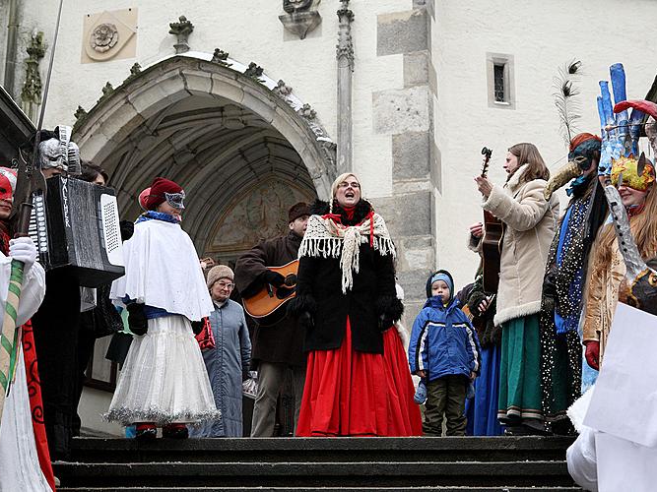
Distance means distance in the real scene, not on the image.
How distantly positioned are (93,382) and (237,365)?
4581 mm

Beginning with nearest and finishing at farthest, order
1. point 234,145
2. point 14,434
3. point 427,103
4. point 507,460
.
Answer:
point 14,434 → point 507,460 → point 427,103 → point 234,145

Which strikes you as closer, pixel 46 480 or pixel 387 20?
pixel 46 480

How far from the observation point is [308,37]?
13940mm

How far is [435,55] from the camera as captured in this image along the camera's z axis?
13.7 m

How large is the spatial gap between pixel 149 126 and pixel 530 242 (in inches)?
345

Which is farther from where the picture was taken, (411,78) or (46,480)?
(411,78)

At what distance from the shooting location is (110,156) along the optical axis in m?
14.9

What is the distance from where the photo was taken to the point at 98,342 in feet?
48.6

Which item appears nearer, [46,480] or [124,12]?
[46,480]

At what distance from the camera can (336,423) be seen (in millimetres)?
7101

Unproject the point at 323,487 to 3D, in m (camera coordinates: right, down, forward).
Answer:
(-0.02, 1.22, 5.77)

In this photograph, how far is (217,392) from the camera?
28.7 feet

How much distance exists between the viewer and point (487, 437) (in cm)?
625

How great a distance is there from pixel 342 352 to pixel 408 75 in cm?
671

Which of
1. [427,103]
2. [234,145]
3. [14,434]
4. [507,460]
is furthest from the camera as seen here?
[234,145]

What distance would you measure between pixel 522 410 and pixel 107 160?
9339 millimetres

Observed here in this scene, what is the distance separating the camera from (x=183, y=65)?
46.6 feet

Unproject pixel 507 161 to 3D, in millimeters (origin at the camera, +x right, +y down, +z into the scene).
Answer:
(1187, -558, 7541)

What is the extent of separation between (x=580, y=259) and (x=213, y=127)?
397 inches

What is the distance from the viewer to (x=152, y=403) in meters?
6.68

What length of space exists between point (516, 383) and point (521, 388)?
5 cm

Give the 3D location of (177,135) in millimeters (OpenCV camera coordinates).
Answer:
(-2067, -1520, 15658)
